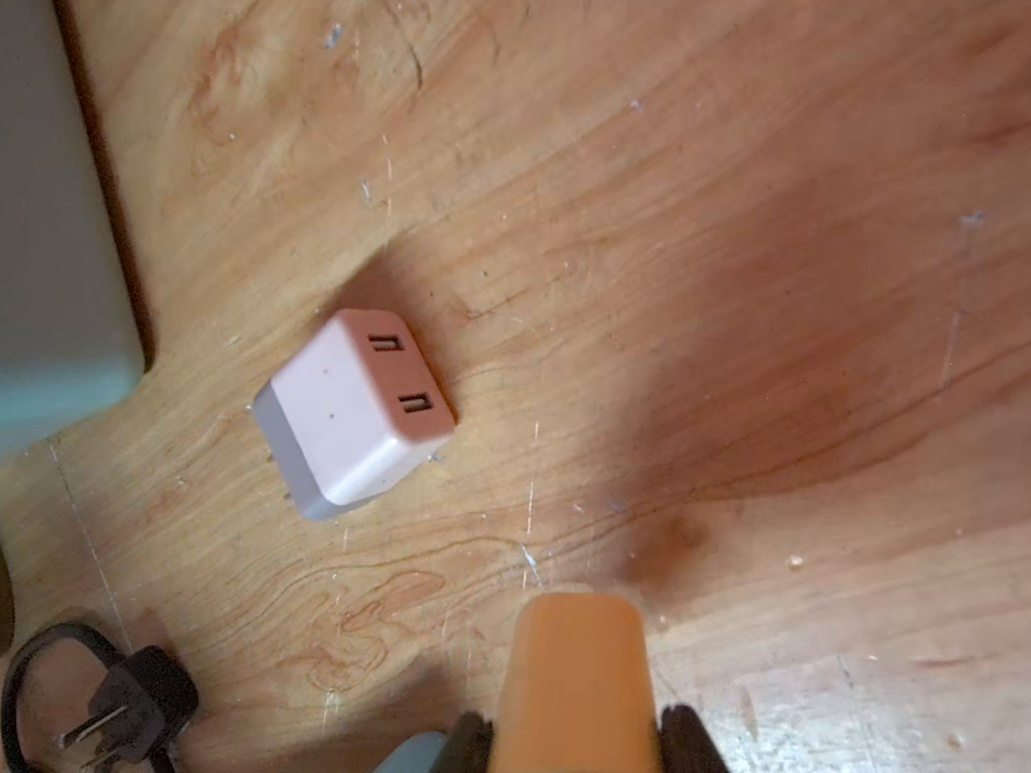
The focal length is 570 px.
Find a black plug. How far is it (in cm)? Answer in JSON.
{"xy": [142, 705], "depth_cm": 23.5}
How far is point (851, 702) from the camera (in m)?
0.125
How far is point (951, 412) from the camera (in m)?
0.110
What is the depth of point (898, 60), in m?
0.107
